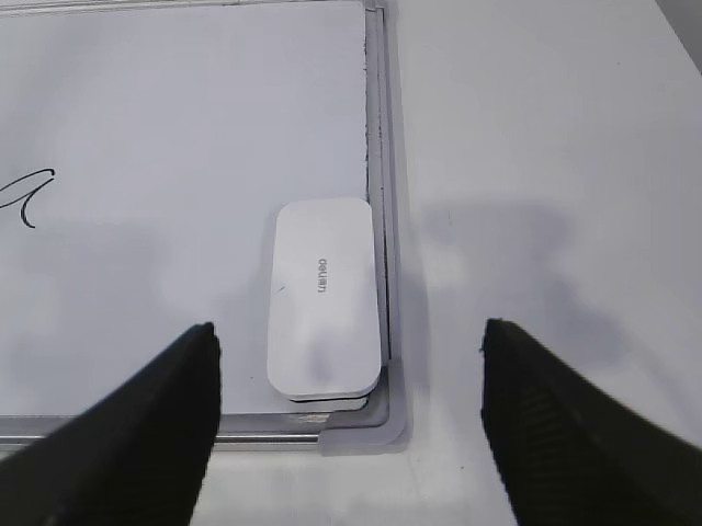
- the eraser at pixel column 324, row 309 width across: 6.0 centimeters
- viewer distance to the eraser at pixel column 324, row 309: 29.7 centimeters
